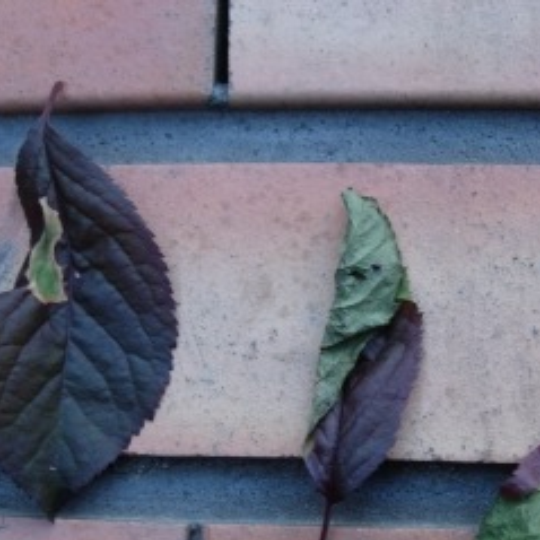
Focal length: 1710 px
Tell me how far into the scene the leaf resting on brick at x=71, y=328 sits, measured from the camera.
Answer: About 0.320m.
